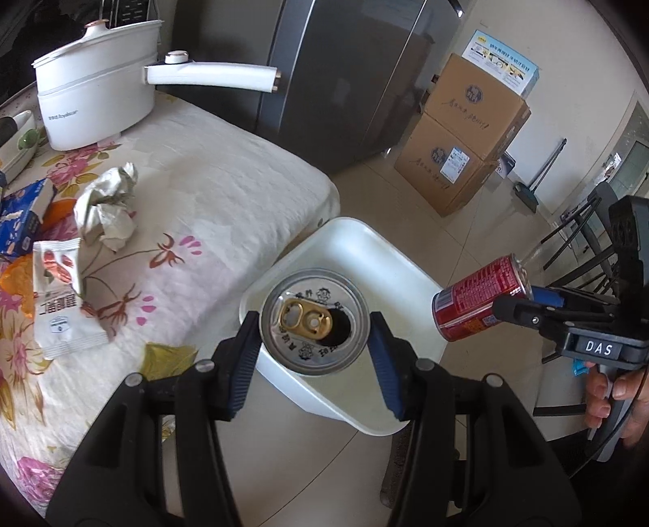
The actual distance between the tiled floor at pixel (438,227) and the white bin at pixel (365,247) is close to 65.2 centimetres.
Between the worktop at pixel (211,203) and the tiled floor at pixel (438,227), the one that comes first in depth is the worktop.
The real-world distance between the spot at pixel (325,367) and the worktop at pixel (211,203) is approximately 19.9 centimetres.
The grey fridge at pixel (345,81) and the red can at pixel (481,298) sit about 52.6 centimetres from each other.
distance from the opened can at pixel (314,320) to the spot at pixel (348,159) is roughly 79.1 centimetres
